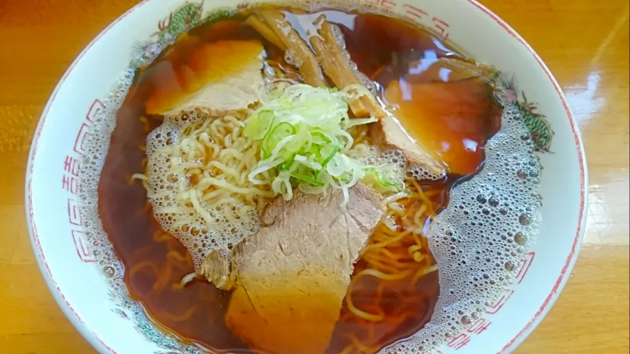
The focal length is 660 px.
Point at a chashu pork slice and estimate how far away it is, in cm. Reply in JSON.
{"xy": [212, 80], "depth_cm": 25.3}
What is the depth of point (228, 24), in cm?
26.5
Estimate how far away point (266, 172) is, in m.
0.234
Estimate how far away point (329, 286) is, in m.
0.225
